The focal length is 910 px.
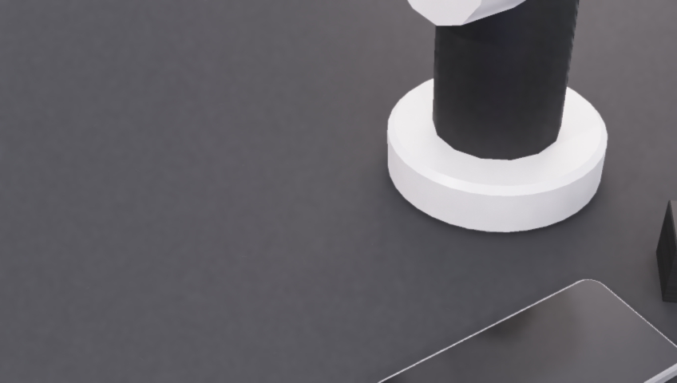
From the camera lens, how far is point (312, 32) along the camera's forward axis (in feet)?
2.394

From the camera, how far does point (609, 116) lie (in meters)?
0.624

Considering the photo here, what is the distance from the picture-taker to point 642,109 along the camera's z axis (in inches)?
24.73

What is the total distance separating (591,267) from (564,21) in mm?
137

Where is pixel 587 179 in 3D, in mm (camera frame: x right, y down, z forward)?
(145, -7, 531)

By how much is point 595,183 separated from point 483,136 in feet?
0.257

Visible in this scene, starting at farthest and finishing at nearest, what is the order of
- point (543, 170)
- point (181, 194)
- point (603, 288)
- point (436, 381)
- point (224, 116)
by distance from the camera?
point (224, 116) → point (181, 194) → point (543, 170) → point (603, 288) → point (436, 381)

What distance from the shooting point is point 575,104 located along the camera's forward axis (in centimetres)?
57.5

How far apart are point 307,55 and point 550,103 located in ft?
0.788

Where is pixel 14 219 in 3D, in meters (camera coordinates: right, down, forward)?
(-0.200, 0.018, 0.562)

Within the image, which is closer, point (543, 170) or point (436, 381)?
point (436, 381)

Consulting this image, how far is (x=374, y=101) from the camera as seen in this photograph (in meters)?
0.648

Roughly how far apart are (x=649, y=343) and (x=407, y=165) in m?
0.169

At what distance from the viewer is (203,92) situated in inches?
26.22

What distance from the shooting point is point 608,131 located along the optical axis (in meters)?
0.610

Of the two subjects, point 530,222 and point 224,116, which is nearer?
point 530,222

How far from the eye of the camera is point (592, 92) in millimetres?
647

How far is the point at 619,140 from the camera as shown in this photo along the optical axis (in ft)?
1.973

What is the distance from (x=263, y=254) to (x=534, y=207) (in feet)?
0.520

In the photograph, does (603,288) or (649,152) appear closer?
(603,288)

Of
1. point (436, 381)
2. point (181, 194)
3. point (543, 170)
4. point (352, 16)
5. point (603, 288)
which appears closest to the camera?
point (436, 381)

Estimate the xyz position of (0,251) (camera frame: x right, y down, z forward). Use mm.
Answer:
(-200, 36, 539)

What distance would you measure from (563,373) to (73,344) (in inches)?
9.94
